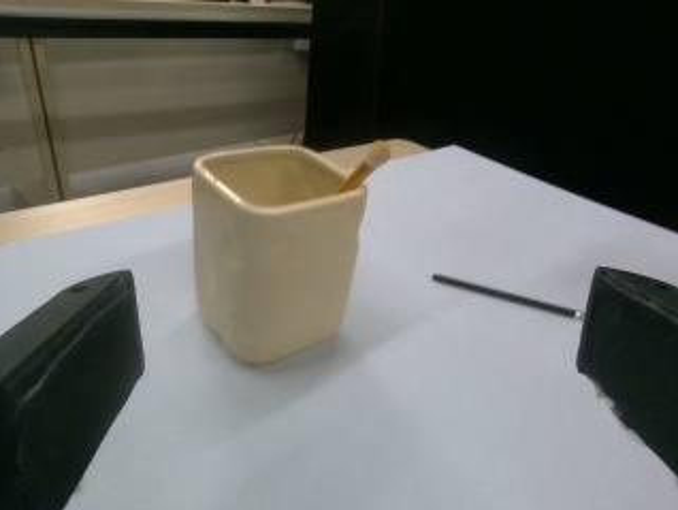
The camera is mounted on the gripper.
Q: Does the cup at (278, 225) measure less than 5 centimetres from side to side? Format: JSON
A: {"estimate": false}
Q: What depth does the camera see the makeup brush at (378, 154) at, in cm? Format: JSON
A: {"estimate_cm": 24.9}
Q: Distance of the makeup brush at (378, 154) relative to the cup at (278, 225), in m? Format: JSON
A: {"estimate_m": 0.069}
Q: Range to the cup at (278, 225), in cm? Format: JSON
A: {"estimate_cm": 22.7}
